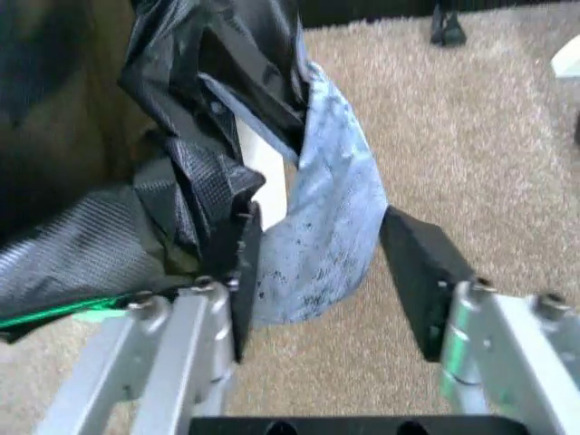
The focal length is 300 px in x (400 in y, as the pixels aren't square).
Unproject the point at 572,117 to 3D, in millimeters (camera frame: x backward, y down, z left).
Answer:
(-396, -101, -390)

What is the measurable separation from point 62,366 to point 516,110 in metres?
0.668

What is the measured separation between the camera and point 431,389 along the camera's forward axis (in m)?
0.306

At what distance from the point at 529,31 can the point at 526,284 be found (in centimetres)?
31.8

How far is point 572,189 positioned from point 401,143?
205 millimetres

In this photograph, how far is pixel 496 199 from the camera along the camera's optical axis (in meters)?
0.372

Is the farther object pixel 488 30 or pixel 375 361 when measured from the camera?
pixel 488 30

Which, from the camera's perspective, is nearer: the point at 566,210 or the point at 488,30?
the point at 566,210

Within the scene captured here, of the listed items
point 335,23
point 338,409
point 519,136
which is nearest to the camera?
point 338,409

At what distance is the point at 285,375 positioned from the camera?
0.332m

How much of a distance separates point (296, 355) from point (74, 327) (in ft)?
0.999

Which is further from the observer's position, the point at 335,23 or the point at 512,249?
the point at 335,23

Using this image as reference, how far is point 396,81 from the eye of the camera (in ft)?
1.493

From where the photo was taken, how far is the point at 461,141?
1.335 feet

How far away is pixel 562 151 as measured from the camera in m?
0.380

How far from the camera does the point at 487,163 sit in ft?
1.283

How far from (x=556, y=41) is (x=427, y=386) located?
1.457ft

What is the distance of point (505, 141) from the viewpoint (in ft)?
1.307

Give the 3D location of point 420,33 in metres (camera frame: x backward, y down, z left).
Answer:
(-0.480, -0.227, -0.222)

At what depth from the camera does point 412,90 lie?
446 mm

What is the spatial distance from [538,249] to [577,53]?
219 millimetres

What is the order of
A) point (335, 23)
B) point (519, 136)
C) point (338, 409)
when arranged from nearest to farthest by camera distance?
point (338, 409) → point (519, 136) → point (335, 23)

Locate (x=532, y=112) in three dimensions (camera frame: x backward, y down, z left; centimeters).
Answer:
(-40.7, -10.9, -34.5)
